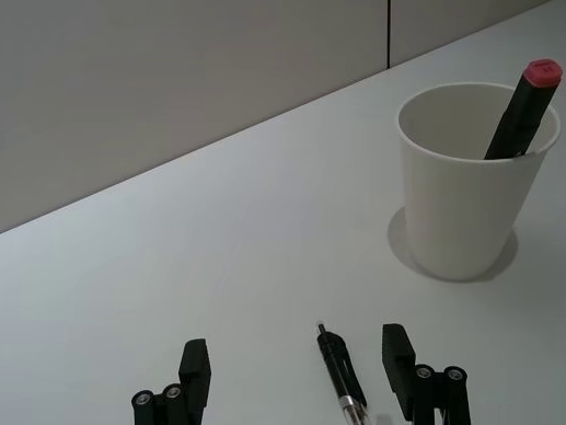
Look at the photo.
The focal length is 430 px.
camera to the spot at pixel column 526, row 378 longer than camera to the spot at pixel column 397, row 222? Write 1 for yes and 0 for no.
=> 0
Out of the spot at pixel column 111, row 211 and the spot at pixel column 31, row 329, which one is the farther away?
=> spot at pixel column 111, row 211
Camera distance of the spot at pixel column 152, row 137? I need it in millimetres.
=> 435
